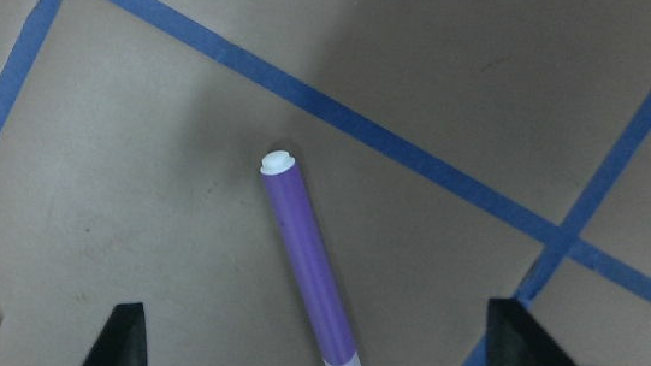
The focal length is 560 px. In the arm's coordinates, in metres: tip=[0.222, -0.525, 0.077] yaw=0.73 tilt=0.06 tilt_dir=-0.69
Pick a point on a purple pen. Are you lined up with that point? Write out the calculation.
Purple pen: pixel (280, 171)
Where the gripper would land: (298, 219)
Offset right in the image ≈ -0.008 m
Offset up in the image ≈ 0.022 m
Image right, in the arm's axes = (cos(yaw), sin(yaw)) = (cos(0.73), sin(0.73)) = (0.745, 0.667)
Image up, in the arm's axes = (-sin(yaw), cos(yaw)) = (-0.667, 0.745)
Move = offset right × image right + offset up × image up = -0.008 × (0.745, 0.667) + 0.022 × (-0.667, 0.745) = (-0.021, 0.011) m
New position = tip + move = (0.222, -0.525) + (-0.021, 0.011) = (0.201, -0.514) m
Distance to move = √((-0.021)² + 0.011²) = 0.024 m
Lined up (within 0.02 m)? 0.024 ≥ 0.02, so no
